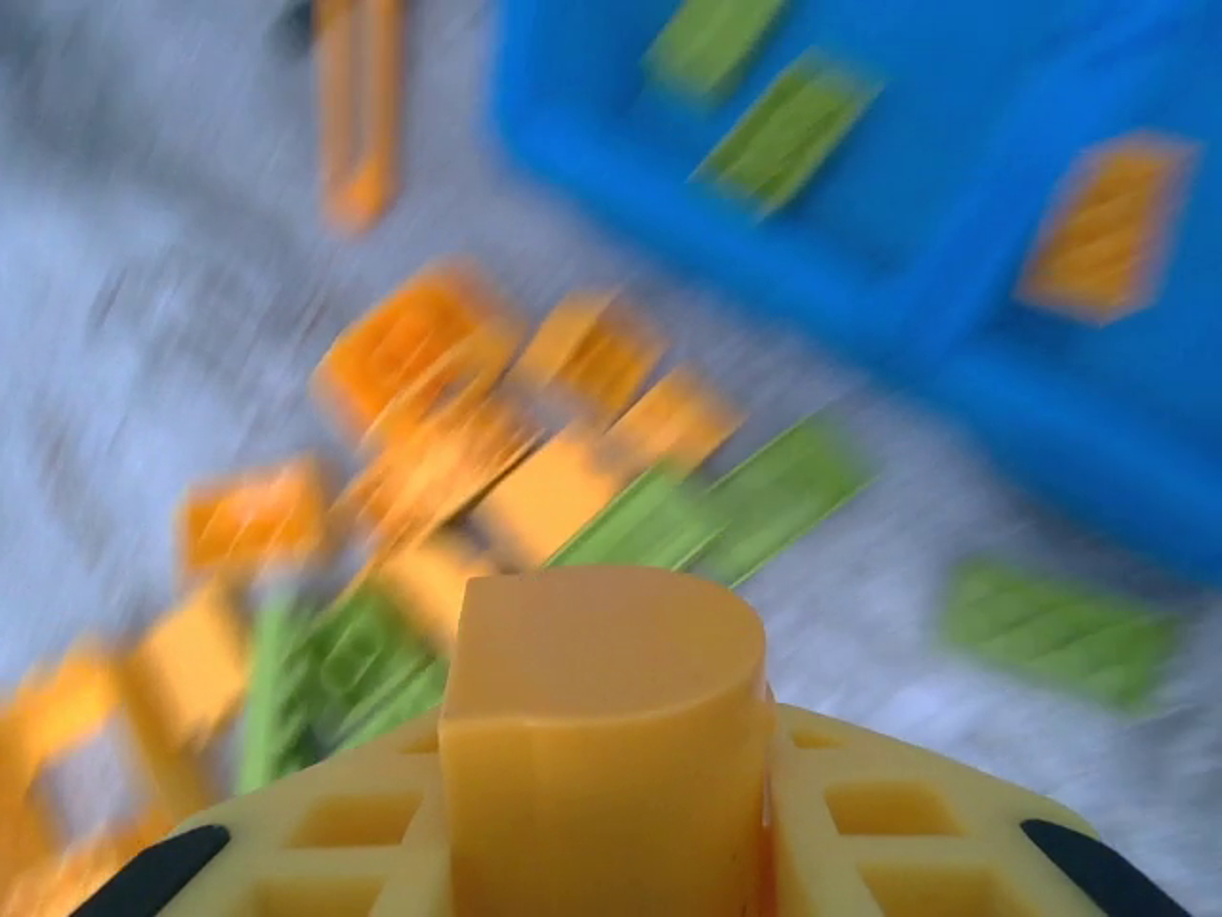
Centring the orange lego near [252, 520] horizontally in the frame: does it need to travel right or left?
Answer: right
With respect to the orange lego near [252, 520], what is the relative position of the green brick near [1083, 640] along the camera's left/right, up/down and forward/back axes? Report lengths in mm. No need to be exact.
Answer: 271 millimeters to the right; 36 millimeters down; 23 millimeters back
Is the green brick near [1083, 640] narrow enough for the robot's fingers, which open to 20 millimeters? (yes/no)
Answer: no
